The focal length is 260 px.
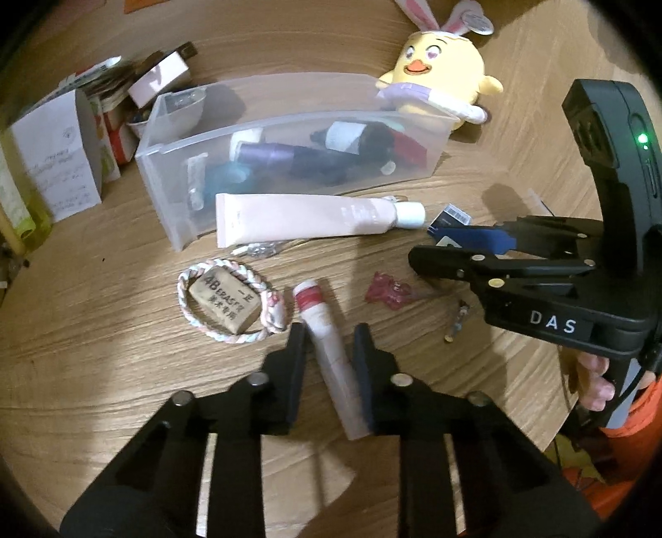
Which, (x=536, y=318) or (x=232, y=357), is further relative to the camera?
(x=232, y=357)

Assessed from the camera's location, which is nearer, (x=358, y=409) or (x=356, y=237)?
(x=358, y=409)

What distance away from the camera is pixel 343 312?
141 millimetres

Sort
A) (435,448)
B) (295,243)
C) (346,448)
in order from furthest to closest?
(295,243)
(346,448)
(435,448)

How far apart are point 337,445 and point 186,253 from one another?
5.83 inches

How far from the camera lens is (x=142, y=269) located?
0.465 ft

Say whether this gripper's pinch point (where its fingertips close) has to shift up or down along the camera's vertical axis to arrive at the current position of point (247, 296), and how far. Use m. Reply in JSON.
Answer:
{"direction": "up", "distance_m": 0.020}

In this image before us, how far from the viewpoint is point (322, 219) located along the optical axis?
15.8 cm

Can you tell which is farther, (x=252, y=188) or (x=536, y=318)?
(x=252, y=188)

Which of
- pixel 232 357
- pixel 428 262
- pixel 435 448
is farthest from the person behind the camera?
pixel 428 262

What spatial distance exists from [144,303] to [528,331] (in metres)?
0.20

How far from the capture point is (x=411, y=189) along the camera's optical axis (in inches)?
8.88

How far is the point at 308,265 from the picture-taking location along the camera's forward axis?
159mm

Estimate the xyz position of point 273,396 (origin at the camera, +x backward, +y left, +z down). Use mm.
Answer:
(-74, 19, 42)

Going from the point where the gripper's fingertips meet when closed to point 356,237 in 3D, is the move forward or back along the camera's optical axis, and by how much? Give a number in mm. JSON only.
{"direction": "forward", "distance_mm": 47}

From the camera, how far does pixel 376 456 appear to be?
0.10m

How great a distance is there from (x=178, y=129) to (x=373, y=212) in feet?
0.74

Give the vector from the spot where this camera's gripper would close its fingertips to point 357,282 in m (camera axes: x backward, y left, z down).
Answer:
(-0.024, -0.016, -0.026)

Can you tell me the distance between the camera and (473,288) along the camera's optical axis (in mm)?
107

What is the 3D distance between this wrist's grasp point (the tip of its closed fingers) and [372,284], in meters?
0.04

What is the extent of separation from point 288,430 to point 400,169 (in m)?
0.21

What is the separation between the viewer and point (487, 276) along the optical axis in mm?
100

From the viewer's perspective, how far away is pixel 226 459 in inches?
1.78

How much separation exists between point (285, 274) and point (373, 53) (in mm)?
403

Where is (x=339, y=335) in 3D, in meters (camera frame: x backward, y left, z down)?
(-0.120, -0.004, 0.032)

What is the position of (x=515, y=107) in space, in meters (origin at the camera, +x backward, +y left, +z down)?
(-0.251, -0.280, -0.245)
